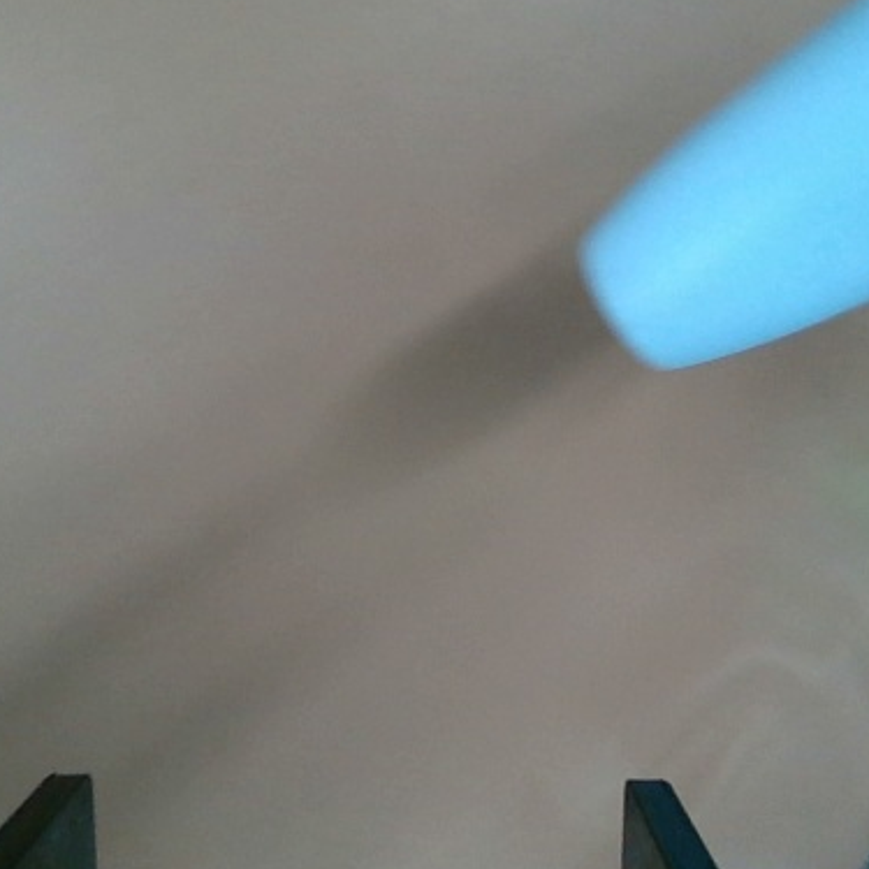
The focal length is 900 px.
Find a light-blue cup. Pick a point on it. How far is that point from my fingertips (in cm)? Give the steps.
Where the fingertips would meet: pixel (363, 794), depth ≈ 16.4 cm
Light-blue cup: pixel (842, 179), depth ≈ 30.9 cm
Forward = object depth - fingertip depth = 30.9 - 16.4 = 14.5 cm
Right of the fingertips ≈ 15.7 cm
Down from the fingertips ≈ -15.8 cm
Total distance = √(forward² + right² + down²) = √(14.5² + 15.7² + (-15.8)²) = 26.6 cm
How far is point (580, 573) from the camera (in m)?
0.66
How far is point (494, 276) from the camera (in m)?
0.61
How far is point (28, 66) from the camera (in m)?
0.47
